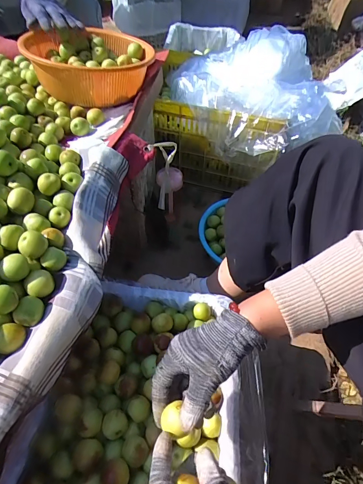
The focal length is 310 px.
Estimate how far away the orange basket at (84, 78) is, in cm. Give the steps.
Opposite edges: (18, 50), (154, 50)
Real span ≈ 30.4 cm
Apparent span = 154 - 18 = 136 px
Depth = focal length * real span / apparent span = 310 * 30.4 / 136 = 69.3 cm
